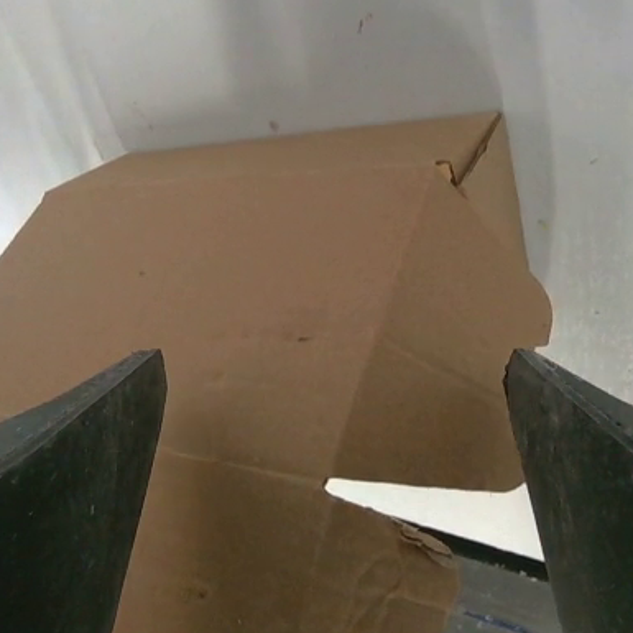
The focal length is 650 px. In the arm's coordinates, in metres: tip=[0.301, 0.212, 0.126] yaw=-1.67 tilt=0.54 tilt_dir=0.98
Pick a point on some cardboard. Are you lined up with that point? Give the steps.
Cardboard: at (334, 290)
Spot straight below the gripper: (327, 348)
Error right in the picture ≈ -0.005 m
Error up in the picture ≈ 0.008 m
Picture right, in the arm's axes = (cos(yaw), sin(yaw)) = (cos(-1.67), sin(-1.67)) = (-0.099, -0.995)
Picture up, in the arm's axes = (-sin(yaw), cos(yaw)) = (0.995, -0.099)
Move = error right × picture right + error up × picture up = -0.005 × (-0.099, -0.995) + 0.008 × (0.995, -0.099) = (0.008, 0.004) m
Goal = tip + move = (0.301, 0.212) + (0.008, 0.004) = (0.309, 0.216) m
Distance to move = √(0.008² + 0.004²) = 0.009 m
Lined up (within 0.02 m)? 0.009 < 0.02, so yes
